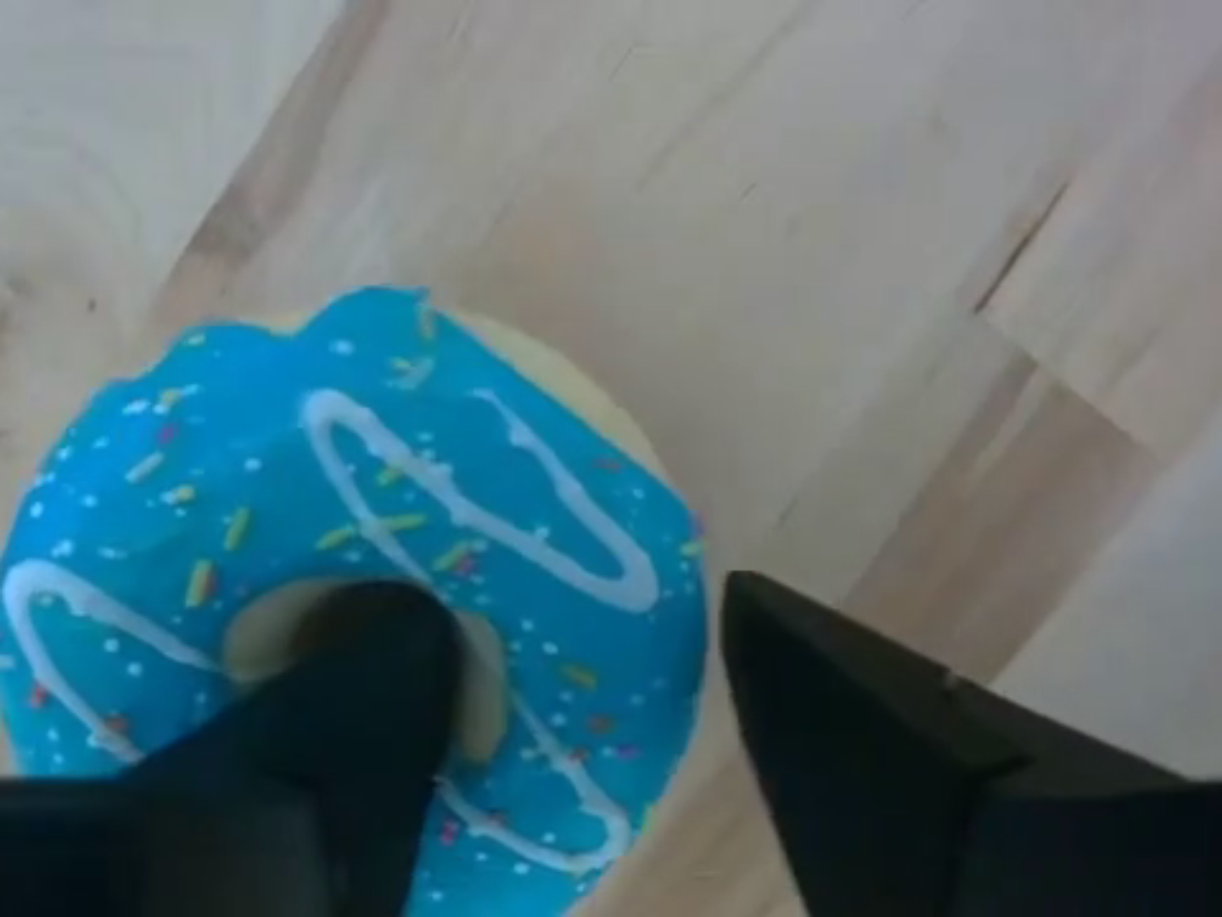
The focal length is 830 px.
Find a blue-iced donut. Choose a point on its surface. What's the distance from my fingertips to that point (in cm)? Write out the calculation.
Where the fingertips would meet: pixel (596, 611), depth ≈ 11.0 cm
Blue-iced donut: pixel (184, 551), depth ≈ 7.8 cm
Ahead = object depth − fingertip depth = 7.8 − 11.0 = -3.2 cm
Right of the fingertips ≈ -4.2 cm
Down from the fingertips ≈ -1.1 cm
Distance = √(ahead² + right² + down²) = √((-3.2)² + (-4.2)² + (-1.1)²) = 5.4 cm
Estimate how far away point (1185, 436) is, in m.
0.120
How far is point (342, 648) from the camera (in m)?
0.080
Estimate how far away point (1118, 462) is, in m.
0.120
